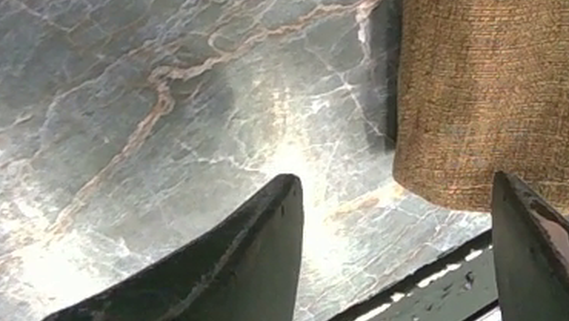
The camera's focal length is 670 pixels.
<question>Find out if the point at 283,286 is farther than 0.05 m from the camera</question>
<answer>yes</answer>
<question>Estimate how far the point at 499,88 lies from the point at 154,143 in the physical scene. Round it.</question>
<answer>about 0.08 m</answer>
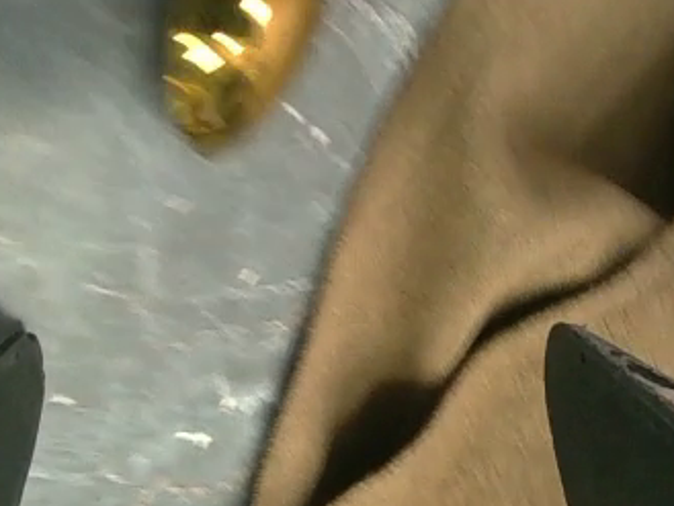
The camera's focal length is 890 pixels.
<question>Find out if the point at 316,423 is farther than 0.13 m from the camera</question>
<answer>yes</answer>
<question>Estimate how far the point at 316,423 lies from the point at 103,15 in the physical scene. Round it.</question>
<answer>about 0.13 m</answer>
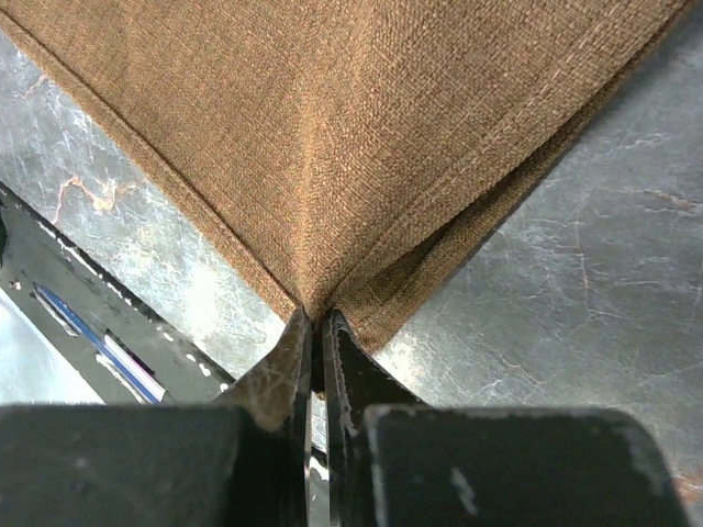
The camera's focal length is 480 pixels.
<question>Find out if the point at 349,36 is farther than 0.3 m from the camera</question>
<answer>no</answer>
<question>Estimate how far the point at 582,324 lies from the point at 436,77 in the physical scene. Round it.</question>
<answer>about 0.07 m</answer>
